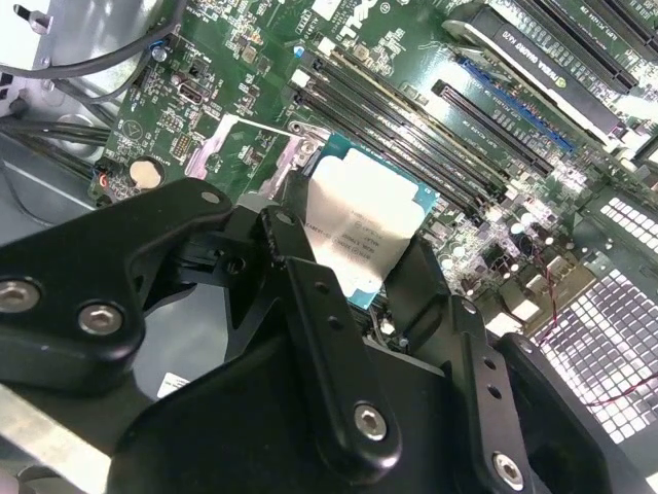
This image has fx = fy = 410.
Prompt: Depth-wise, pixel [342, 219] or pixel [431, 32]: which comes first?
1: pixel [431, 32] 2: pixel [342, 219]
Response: 2

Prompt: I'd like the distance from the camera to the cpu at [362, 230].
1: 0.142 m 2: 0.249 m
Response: 1

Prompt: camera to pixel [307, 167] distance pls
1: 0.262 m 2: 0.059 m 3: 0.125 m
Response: 1

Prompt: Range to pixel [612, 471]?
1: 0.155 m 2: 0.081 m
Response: 2

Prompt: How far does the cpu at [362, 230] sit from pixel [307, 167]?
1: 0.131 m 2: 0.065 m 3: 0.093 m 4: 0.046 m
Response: 1

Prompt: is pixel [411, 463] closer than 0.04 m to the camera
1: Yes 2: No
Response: 2

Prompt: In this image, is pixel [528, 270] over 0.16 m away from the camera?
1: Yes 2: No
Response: 1

